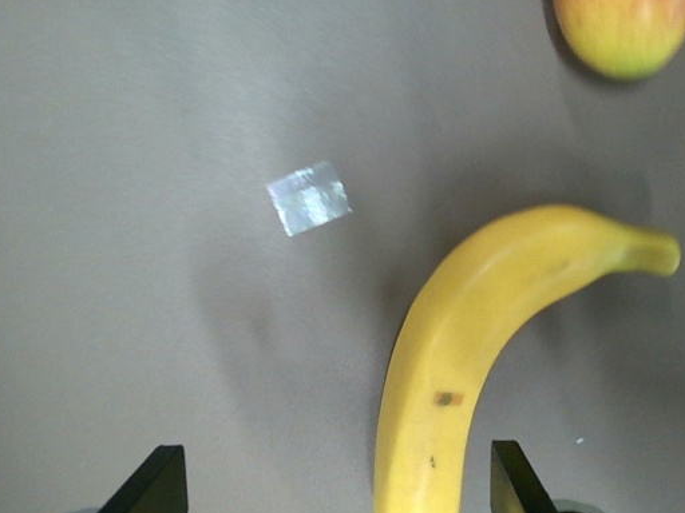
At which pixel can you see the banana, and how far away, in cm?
(476, 376), 19.3 cm

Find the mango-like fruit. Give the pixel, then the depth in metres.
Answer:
(632,0), 0.166 metres

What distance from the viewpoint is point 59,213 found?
0.23m

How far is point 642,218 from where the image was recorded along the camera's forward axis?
0.22m

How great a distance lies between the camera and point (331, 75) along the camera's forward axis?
21.5 cm

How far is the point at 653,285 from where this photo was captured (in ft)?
0.72

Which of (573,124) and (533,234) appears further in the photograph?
(573,124)

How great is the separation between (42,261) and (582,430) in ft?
0.83

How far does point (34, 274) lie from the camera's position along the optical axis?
0.772ft

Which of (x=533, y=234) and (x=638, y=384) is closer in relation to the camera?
(x=533, y=234)

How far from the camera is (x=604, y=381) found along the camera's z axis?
227 mm

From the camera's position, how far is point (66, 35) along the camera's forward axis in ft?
0.72

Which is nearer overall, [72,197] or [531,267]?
[531,267]

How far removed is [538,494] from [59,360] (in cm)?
21.3

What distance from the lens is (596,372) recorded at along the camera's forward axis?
0.743 ft

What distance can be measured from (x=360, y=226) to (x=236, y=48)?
0.293 ft

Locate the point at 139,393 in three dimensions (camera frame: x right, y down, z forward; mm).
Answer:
(-92, 63, 241)

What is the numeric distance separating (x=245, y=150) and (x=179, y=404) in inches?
4.67

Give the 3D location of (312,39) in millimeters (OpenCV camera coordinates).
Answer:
(-12, -89, 213)
